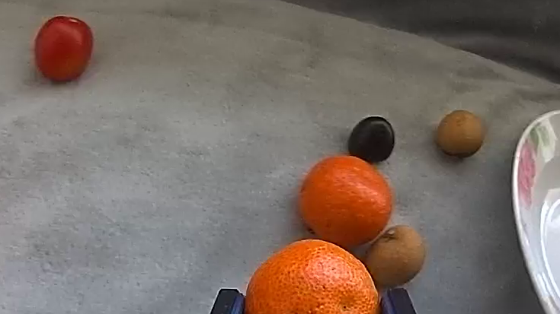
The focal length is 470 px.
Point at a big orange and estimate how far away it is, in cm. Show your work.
Position in the image: (312, 299)
Edge pixels: (244, 310), (379, 310)
Size in the image = 379 - 244 = 135 px
Actual size: about 3.2 cm
Depth = focal length * actual size / size in the image = 470 * 3.2 / 135 = 11.1 cm
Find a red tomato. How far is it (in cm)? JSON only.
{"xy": [65, 38], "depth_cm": 19.7}
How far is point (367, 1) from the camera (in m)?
0.314
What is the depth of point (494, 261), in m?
0.232
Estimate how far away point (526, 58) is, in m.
0.337
